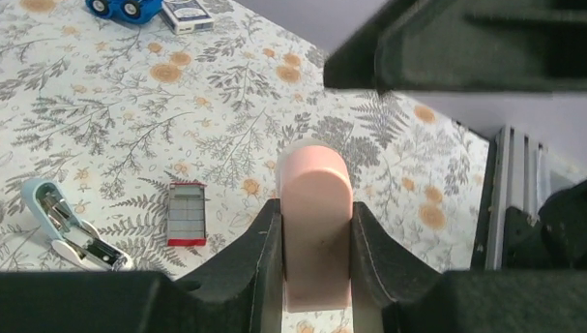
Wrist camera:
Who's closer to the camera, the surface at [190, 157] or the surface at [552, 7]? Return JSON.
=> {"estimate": "surface at [552, 7]"}
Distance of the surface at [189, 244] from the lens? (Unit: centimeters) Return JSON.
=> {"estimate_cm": 41.9}
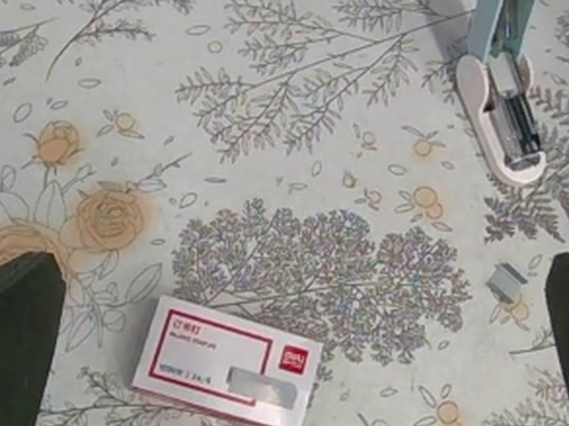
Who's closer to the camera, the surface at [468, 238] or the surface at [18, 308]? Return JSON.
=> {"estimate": "surface at [18, 308]"}
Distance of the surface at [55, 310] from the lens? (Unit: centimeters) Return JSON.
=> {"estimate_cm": 14.8}
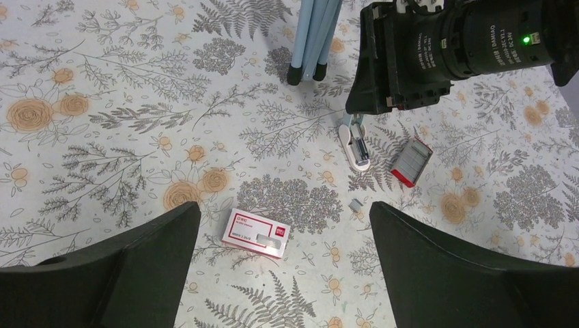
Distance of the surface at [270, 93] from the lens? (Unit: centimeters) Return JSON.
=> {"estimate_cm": 39.7}
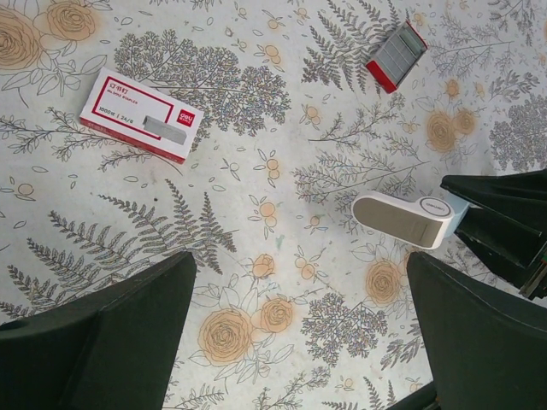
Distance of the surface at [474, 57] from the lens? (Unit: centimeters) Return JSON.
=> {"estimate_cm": 40.3}
